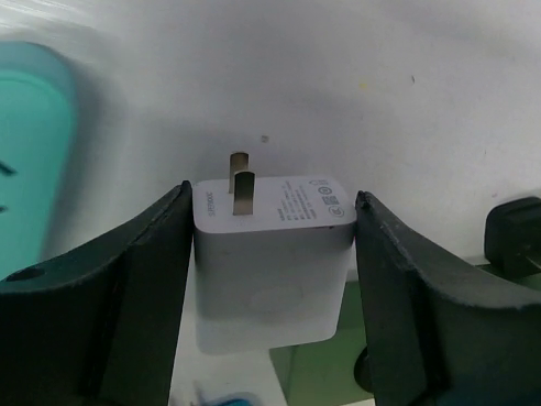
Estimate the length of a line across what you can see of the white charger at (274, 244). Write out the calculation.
Actual size ≈ 6.2 cm
Edges: (273, 177), (278, 347)
Apparent size = √((278 − 273)² + (347 − 177)²) = 170 px
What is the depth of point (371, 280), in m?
0.113
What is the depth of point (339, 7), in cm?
15.4
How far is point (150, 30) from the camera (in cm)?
13.8
